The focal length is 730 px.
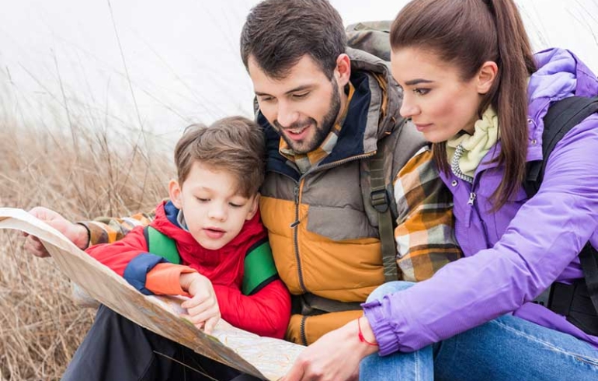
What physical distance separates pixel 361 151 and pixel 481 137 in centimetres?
49

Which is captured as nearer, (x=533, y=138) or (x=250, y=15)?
(x=533, y=138)

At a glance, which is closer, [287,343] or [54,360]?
[287,343]

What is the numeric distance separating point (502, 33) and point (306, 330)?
50.3 inches

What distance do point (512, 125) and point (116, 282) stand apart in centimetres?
124

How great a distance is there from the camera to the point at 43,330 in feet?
11.6

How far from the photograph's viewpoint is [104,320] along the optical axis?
2.58 m

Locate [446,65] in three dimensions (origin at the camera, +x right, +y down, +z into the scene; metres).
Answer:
(0.44, -0.37, 2.18)

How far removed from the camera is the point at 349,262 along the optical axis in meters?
2.65

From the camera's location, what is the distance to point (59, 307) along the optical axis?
140 inches

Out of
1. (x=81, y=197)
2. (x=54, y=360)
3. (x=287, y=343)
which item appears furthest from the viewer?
(x=81, y=197)

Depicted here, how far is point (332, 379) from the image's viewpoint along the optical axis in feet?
6.22

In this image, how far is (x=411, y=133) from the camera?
2619mm

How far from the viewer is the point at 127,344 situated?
8.51ft

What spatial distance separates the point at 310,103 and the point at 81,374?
124cm

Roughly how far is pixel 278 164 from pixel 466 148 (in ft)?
2.62

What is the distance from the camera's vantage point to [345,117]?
2.67m

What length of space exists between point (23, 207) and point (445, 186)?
3068mm

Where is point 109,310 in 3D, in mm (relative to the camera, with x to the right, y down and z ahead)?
(-675, 427, 2592)

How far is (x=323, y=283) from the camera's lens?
106 inches

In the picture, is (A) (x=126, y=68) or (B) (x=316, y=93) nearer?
(B) (x=316, y=93)

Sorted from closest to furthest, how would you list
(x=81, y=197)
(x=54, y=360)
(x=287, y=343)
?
(x=287, y=343)
(x=54, y=360)
(x=81, y=197)

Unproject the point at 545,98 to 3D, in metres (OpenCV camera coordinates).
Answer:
(0.71, -0.27, 2.11)
